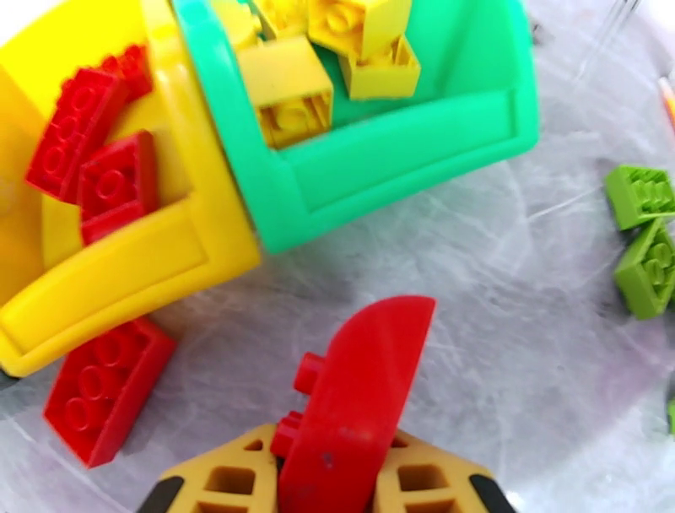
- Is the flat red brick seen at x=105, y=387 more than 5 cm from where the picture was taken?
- yes
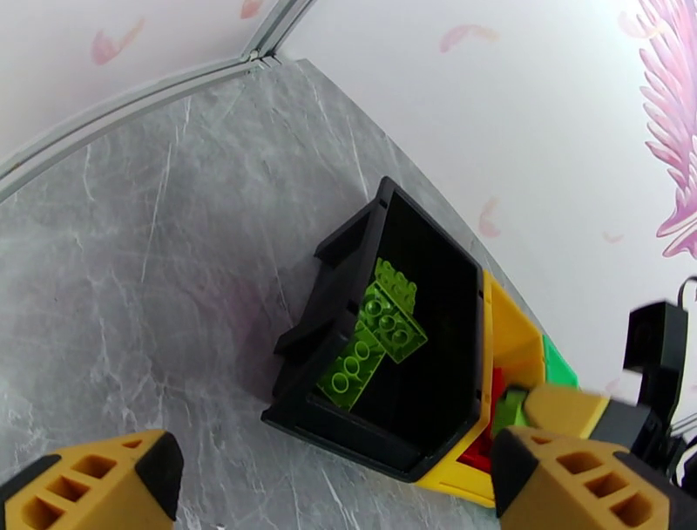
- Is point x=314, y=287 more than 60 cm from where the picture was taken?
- no
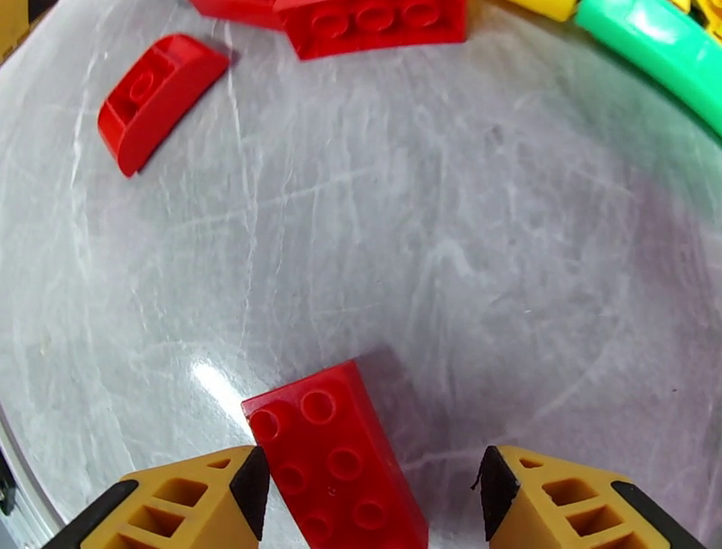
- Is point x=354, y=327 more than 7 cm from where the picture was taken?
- yes
